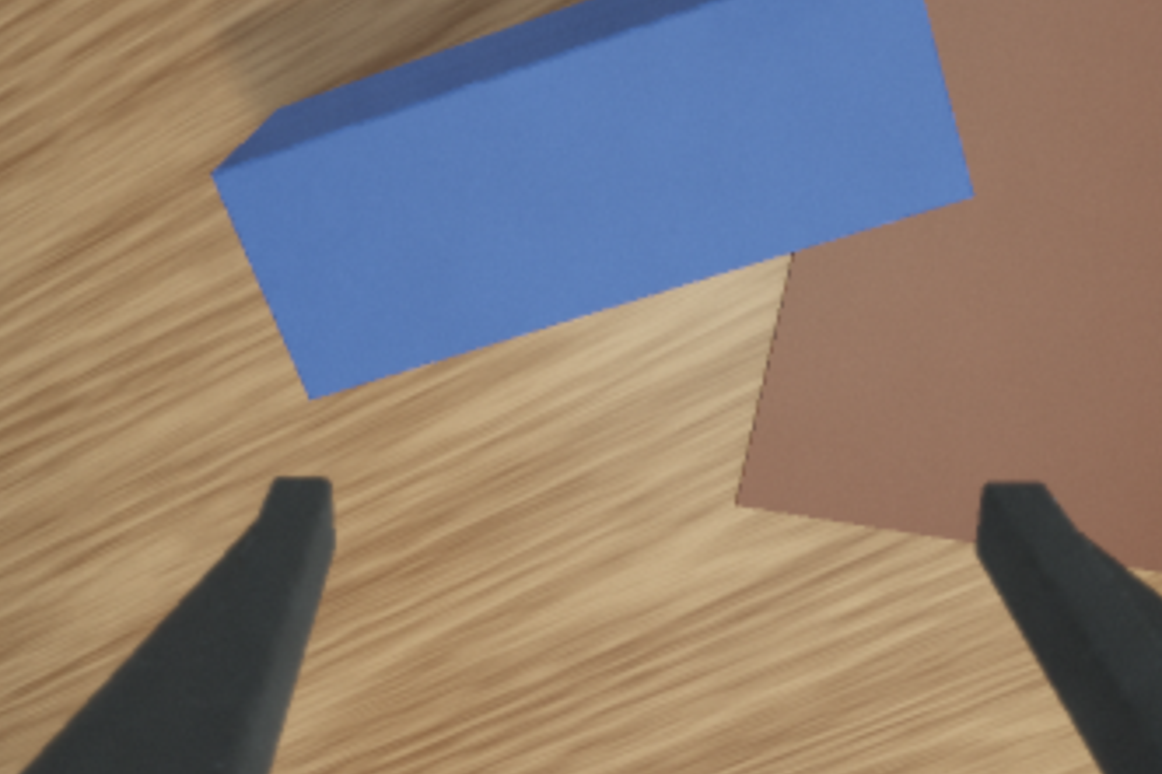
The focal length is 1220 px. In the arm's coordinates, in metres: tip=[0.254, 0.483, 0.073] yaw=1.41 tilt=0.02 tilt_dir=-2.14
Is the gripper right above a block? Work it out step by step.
Block: at (600, 155)
Where the gripper would land: (617, 208)
Gap right in the picture ~ -0.003 m
Gap up in the picture ~ 0.010 m
Picture right, in the arm's axes = (cos(yaw), sin(yaw)) = (cos(1.41), sin(1.41)) = (0.160, 0.987)
Picture up, in the arm's axes = (-sin(yaw), cos(yaw)) = (-0.987, 0.160)
Move = gap right * picture right + gap up * picture up = -0.003 * (0.160, 0.987) + 0.010 * (-0.987, 0.160) = (-0.010, -0.001) m
Goal = tip + move = (0.254, 0.483) + (-0.010, -0.001) = (0.244, 0.482) m
Distance to move = sqrt((-0.010)**2 + (-0.001)**2) = 0.010 m
Lined up (within 0.02 m)? 0.010 < 0.02, so yes
